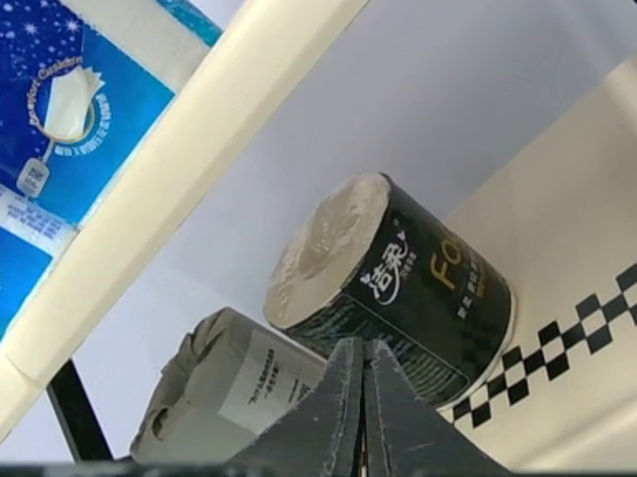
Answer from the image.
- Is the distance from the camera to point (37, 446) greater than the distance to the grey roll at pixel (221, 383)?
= yes
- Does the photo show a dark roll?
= yes
